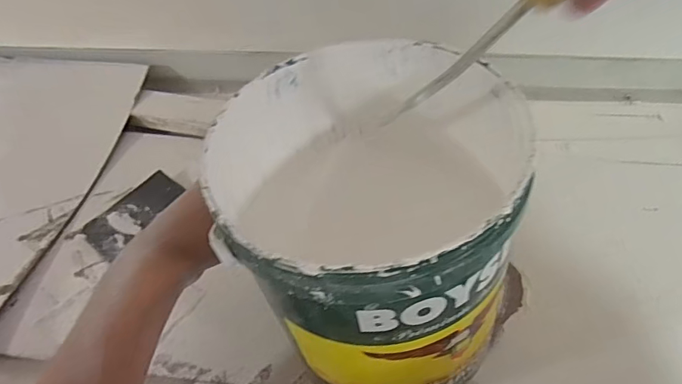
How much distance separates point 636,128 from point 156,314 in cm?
54.3

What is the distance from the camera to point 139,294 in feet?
0.91

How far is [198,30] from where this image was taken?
0.77 m

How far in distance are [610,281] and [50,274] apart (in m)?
0.51

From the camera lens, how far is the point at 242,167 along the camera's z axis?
28.8cm

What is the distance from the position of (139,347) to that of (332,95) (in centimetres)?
19.7

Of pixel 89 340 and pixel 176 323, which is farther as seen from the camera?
pixel 176 323

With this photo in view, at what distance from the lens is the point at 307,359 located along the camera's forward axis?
1.030 feet

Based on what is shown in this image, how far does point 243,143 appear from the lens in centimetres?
28.7

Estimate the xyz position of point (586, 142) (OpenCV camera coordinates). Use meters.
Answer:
(0.281, -0.057, 0.516)

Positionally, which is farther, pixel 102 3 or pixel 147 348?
pixel 102 3

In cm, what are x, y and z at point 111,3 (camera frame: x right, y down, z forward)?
(-36.7, -30.3, 80.3)

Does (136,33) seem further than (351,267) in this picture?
Yes

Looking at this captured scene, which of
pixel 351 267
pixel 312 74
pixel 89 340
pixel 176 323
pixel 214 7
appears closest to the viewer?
pixel 351 267

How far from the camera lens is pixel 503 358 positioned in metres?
0.35

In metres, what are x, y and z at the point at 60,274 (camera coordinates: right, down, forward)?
(-0.259, 0.077, 0.454)

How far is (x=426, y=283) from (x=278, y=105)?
0.16 meters

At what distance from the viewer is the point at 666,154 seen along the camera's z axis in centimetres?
49.6

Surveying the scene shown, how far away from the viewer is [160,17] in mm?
794

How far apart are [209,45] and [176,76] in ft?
0.54

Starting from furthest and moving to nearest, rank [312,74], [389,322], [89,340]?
1. [312,74]
2. [89,340]
3. [389,322]

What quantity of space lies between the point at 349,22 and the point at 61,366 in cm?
56.9

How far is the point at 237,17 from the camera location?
0.75 metres
